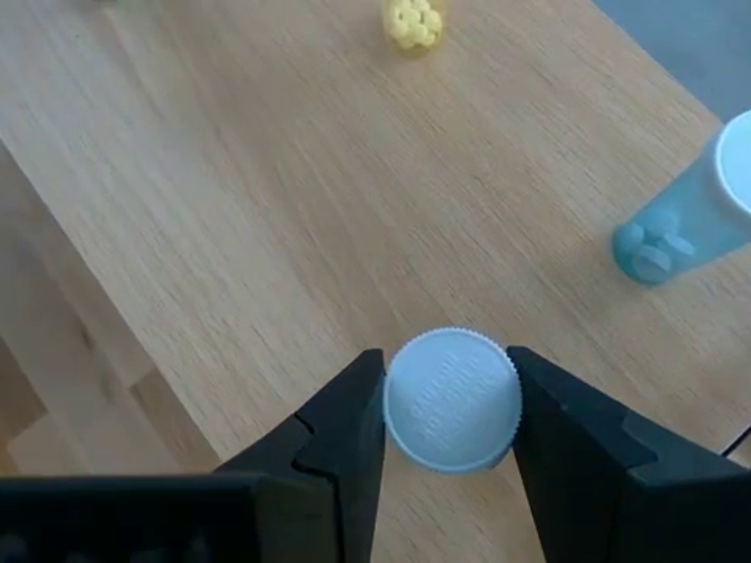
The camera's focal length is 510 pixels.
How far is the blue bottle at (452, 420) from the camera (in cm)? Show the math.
Real span ≈ 2.6 cm
Endpoints: (452, 327), (452, 473)
Apparent span = 473 - 327 = 146 px
Depth = focal length × real span / apparent span = 510 × 2.6 / 146 = 9.1 cm
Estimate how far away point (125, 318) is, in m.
0.161
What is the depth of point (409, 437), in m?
0.092
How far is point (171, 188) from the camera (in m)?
0.171
